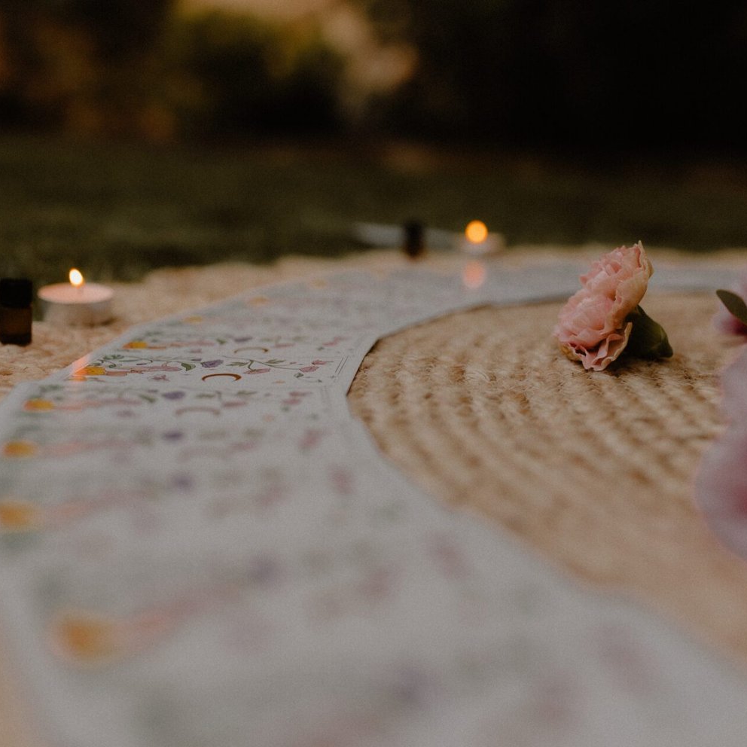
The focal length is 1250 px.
**Question:** Where along the depth axis is the lit tea light candle near column 77, row 301, counting from the camera?
**Answer:** ~664 mm

**Question:** I need the actual distance from the lit tea light candle near column 77, row 301 to point column 705, row 684, not the on-screen one.
**Answer:** ~418 mm

**Question:** What distance separates point column 652, row 577 from the camera?
**Answer:** ~415 mm

**Question:** If I drew a straight line from point column 49, row 631 to point column 307, row 677, how long would it be?
**Answer:** ~80 mm

**Question:** From this vantage point, how far off is point column 307, row 677?
**Answer:** ~367 mm

**Question:** does point column 49, row 631 sit further than 200 mm away from the lens
**Answer:** Yes

**Question:** Looking at this photo, what's the depth of point column 705, row 684?
**Answer:** ~368 mm

